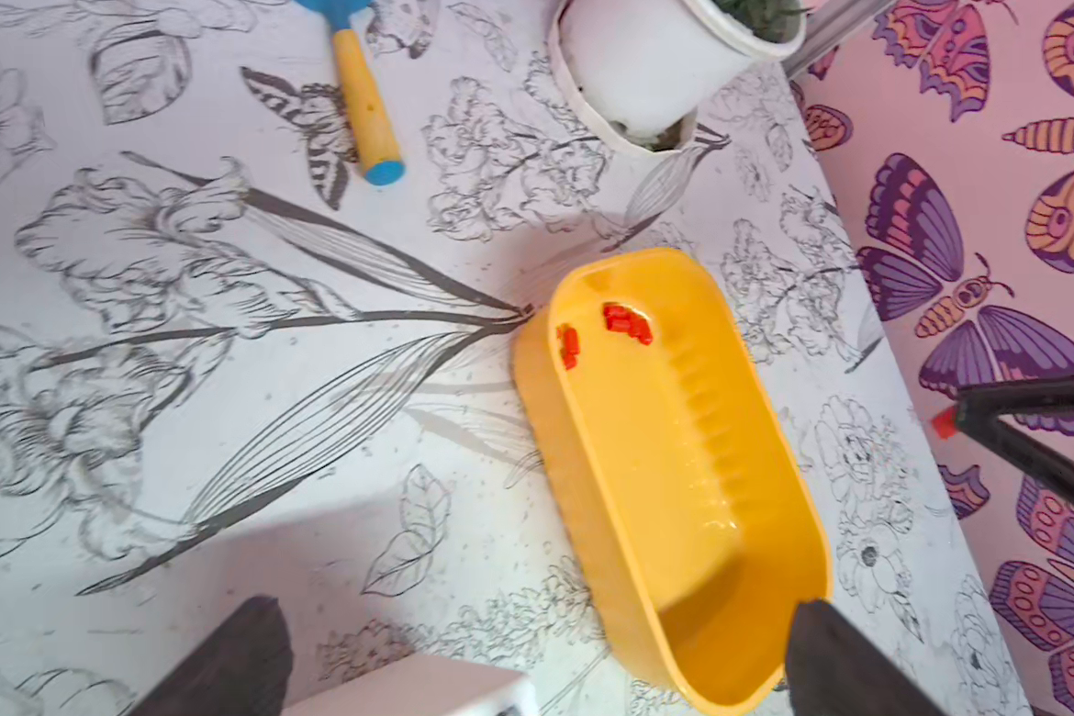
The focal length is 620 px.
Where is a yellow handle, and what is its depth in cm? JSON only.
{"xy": [379, 151], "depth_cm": 37.6}
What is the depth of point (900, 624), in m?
0.528
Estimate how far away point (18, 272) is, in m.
0.278
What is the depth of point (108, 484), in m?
0.270
